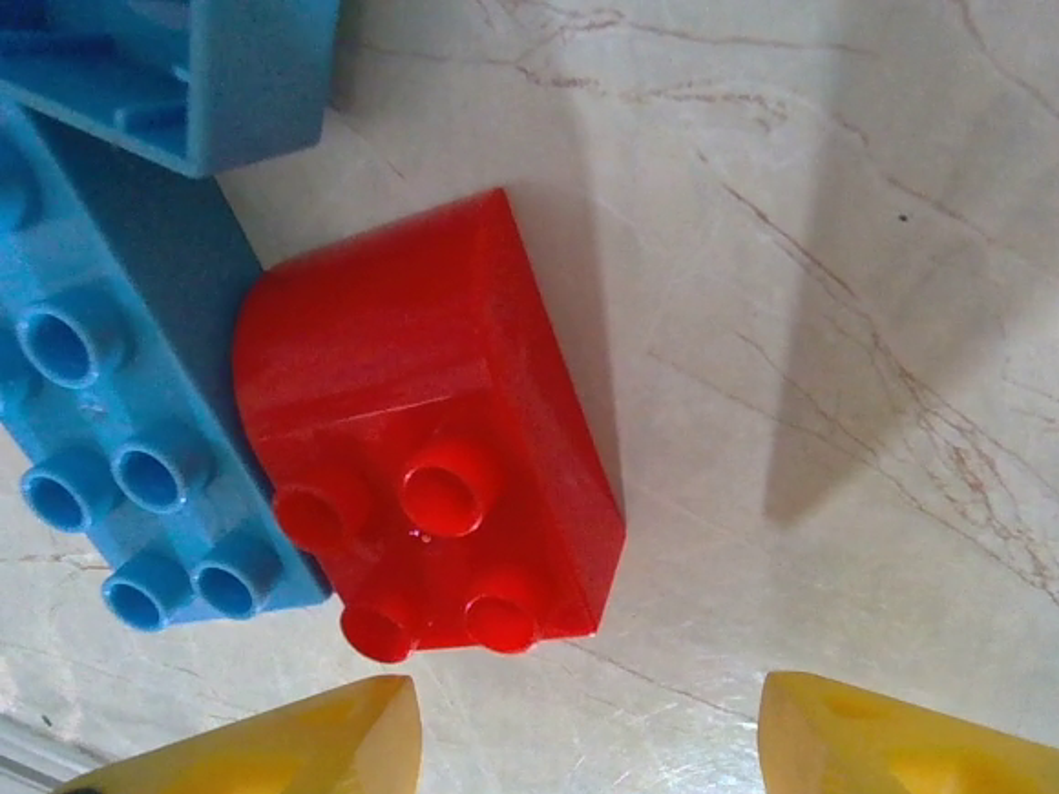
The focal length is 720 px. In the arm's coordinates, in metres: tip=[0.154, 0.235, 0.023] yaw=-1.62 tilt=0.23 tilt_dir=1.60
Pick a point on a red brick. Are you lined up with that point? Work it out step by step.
Red brick: at (429, 411)
Where the gripper would land: (609, 632)
Offset right in the picture ≈ -0.015 m
Offset up in the picture ≈ 0.043 m
Picture right, in the arm's axes = (cos(yaw), sin(yaw)) = (cos(-1.62), sin(-1.62)) = (-0.049, -0.999)
Picture up, in the arm's axes = (-sin(yaw), cos(yaw)) = (0.999, -0.049)
Move = offset right · picture right + offset up · picture up = -0.015 · (-0.049, -0.999) + 0.043 · (0.999, -0.049) = (0.044, 0.013) m
Goal = tip + move = (0.154, 0.235) + (0.044, 0.013) = (0.198, 0.248) m
Length of the move = √(0.044² + 0.013²) = 0.046 m
Lined up (within 0.02 m)? 0.046 ≥ 0.02, so no
